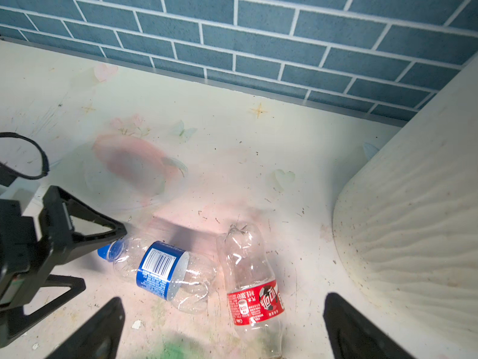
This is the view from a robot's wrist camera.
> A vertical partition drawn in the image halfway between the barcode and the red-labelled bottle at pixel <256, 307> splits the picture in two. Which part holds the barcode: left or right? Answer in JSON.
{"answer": "left"}
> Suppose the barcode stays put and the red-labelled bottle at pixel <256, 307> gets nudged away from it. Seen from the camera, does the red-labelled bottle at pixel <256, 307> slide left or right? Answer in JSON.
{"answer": "right"}
